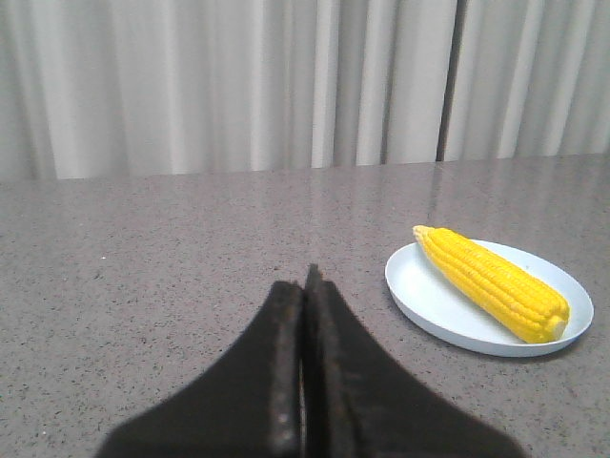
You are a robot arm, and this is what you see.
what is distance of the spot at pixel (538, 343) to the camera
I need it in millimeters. About 374 mm.
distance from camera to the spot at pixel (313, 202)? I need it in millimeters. About 676 mm.
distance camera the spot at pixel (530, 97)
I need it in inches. About 34.9 in.
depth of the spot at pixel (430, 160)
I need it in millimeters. About 885 mm.
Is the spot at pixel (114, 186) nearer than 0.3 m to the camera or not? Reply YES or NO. NO.
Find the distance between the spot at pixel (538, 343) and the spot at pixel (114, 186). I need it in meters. About 0.607 m.
